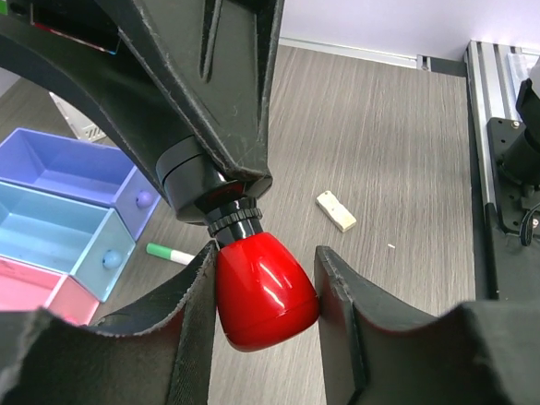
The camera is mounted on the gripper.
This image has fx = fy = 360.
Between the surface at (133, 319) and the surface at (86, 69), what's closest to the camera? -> the surface at (133, 319)
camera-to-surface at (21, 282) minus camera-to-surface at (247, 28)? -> 250 millimeters
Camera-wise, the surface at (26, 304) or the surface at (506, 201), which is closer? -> the surface at (26, 304)
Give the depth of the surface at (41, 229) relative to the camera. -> 430 millimeters
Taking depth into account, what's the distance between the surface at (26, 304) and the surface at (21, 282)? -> 27 millimeters
